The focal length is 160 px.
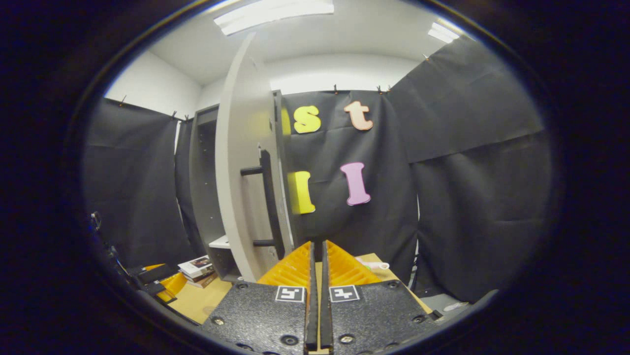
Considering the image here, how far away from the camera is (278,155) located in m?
0.453

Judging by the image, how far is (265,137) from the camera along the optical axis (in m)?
0.302

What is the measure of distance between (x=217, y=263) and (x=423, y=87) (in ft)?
4.429

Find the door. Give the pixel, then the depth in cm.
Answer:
[246,163], 17.3 cm

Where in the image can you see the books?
(197, 268)

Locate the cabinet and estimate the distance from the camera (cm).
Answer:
[202, 172], 47.2 cm

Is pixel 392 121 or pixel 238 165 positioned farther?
pixel 392 121

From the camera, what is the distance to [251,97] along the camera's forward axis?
0.650ft

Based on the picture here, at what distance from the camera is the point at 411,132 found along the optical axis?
77.4 centimetres

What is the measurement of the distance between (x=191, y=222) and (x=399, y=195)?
1391 mm

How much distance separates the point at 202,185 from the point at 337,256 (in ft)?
1.876

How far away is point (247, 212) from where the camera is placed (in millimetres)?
156

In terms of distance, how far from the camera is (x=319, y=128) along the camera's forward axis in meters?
0.948

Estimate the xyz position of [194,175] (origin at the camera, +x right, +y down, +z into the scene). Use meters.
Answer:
(-0.429, -0.020, 0.433)

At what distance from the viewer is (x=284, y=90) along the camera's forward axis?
0.957 meters

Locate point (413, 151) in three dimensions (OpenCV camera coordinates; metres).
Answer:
(0.579, -0.197, 0.796)

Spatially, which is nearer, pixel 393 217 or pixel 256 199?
pixel 256 199

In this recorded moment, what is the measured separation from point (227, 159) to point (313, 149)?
2.796 feet

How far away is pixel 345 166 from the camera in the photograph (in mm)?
908

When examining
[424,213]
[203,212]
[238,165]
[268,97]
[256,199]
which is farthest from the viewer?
[424,213]
